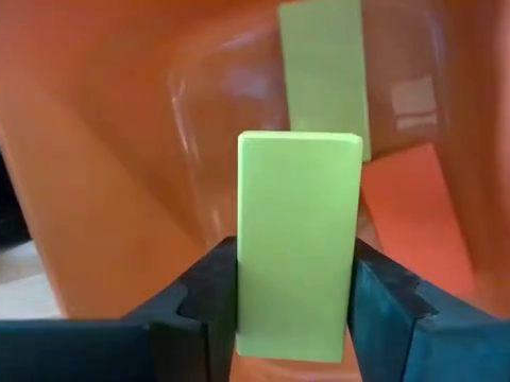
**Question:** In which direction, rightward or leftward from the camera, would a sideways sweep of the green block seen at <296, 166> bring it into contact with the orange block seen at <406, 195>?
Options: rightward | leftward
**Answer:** rightward

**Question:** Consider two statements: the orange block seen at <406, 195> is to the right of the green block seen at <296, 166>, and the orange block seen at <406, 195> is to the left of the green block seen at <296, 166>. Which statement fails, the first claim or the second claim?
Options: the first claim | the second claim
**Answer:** the second claim

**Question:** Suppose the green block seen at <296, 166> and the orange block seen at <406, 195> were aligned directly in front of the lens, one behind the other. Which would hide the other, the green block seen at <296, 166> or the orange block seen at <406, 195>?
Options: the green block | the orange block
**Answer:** the green block

